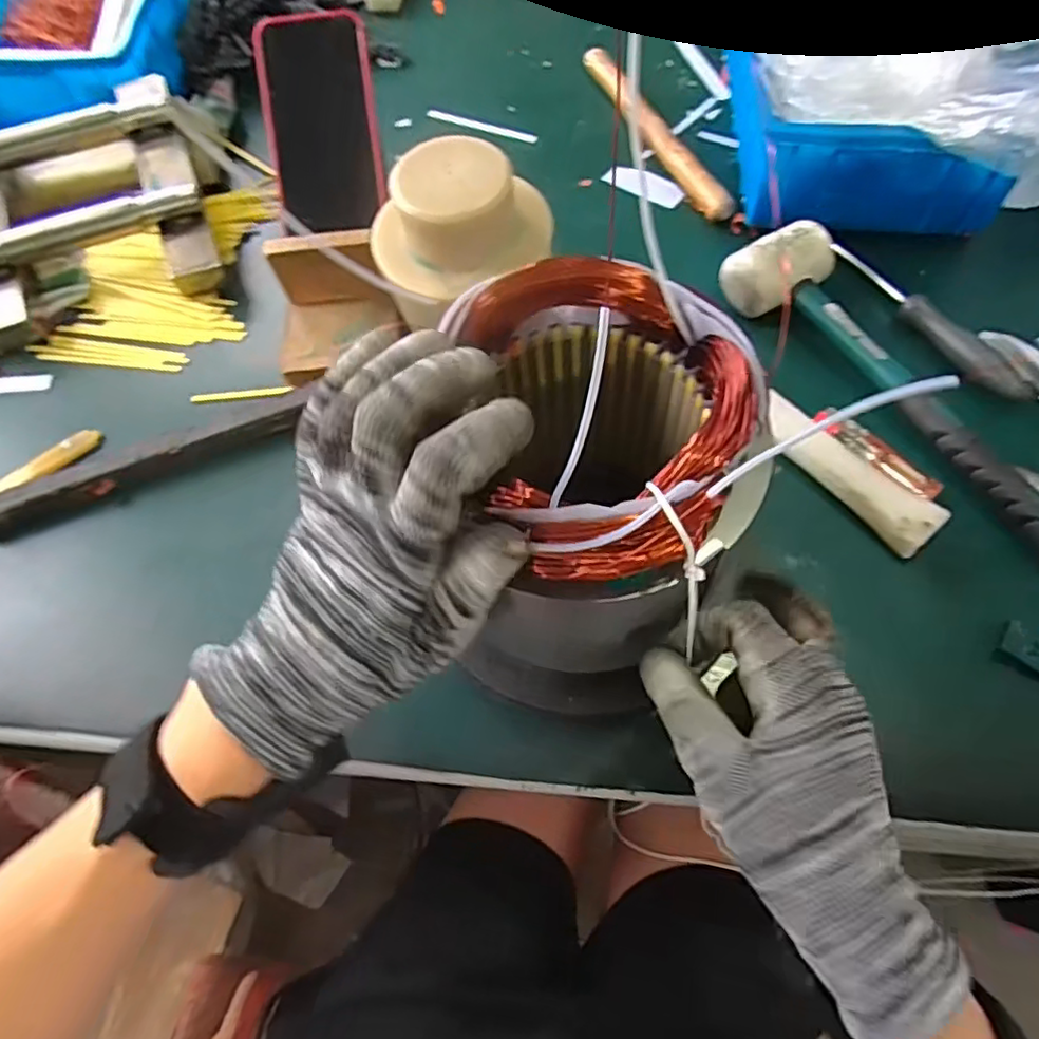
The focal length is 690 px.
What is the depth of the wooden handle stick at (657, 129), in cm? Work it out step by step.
Edges: (583, 54), (728, 219)
True span ≈ 19.2 cm
Apparent span = √((728 - 583)² + (219 - 54)²) = 220 px
Distance = focal length · true span / apparent span = 690 · 19.2 / 220 = 60.2 cm
